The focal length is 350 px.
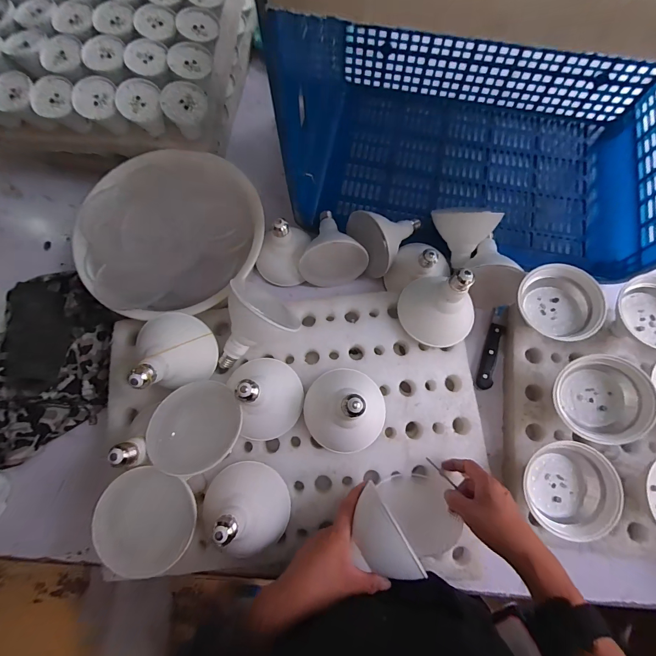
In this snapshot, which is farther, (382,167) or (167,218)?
(382,167)

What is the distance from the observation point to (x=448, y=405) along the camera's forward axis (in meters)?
0.506

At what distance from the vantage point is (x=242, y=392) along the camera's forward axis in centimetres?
39.0

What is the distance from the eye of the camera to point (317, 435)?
0.477 meters

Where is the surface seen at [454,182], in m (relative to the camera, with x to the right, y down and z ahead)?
(0.245, -0.283, 0.673)

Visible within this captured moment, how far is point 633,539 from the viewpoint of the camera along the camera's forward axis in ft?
1.630

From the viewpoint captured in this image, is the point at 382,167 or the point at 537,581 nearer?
the point at 537,581

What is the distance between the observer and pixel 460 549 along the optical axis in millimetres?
517

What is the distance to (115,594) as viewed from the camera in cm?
101.7

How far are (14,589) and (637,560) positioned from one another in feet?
5.400

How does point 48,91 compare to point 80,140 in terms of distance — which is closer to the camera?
point 48,91

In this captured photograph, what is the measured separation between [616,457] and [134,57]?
0.941 meters

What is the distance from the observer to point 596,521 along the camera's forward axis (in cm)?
43.0

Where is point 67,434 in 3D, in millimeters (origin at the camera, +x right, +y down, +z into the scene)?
(-426, 174, 566)

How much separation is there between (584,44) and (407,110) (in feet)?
1.815

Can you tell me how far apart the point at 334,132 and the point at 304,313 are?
1.288 ft

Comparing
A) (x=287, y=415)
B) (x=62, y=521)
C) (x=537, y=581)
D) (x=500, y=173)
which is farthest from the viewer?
(x=500, y=173)

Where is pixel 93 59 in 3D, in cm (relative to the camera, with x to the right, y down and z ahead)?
(-35.3, -40.4, 51.9)

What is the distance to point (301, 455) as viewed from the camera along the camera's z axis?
498mm

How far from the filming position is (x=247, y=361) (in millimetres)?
520

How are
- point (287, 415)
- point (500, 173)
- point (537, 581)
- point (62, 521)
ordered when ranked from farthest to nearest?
point (500, 173), point (62, 521), point (287, 415), point (537, 581)

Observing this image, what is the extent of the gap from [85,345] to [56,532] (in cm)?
30.5

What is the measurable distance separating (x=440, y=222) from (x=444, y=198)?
10.1 cm
